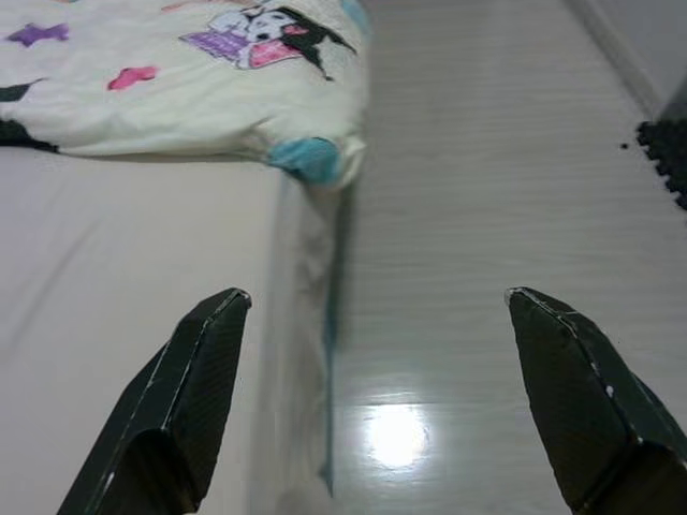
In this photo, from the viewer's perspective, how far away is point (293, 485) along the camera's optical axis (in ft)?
1.35

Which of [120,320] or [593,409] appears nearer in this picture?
[593,409]

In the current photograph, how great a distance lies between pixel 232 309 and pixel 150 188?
1.549 ft

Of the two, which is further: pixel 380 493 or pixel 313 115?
pixel 380 493

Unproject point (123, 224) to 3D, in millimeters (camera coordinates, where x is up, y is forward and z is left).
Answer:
(35, 493, 252)

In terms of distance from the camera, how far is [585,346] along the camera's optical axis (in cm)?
8.1

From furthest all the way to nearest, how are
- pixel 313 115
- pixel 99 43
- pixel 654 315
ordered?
pixel 654 315, pixel 99 43, pixel 313 115

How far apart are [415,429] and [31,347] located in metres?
0.62

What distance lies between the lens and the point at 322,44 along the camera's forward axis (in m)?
0.68

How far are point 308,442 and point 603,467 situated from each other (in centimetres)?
48.3

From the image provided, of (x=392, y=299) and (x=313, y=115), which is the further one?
(x=392, y=299)

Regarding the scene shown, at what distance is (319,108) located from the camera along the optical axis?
1.762 ft

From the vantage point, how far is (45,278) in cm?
46.5

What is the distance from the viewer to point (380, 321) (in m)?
0.94

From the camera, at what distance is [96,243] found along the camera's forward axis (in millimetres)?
484

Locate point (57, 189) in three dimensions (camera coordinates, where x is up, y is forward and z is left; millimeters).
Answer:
(81, 535, 355)

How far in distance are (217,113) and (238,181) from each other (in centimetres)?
8.8

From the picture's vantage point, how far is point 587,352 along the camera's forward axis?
0.260ft

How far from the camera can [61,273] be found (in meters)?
0.47

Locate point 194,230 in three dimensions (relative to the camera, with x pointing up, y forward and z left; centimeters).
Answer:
(2.8, 47.7, 16.7)

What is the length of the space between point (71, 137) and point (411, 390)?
0.69 meters

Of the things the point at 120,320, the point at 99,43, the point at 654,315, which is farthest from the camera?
the point at 654,315

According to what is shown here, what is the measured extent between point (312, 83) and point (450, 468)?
0.67m
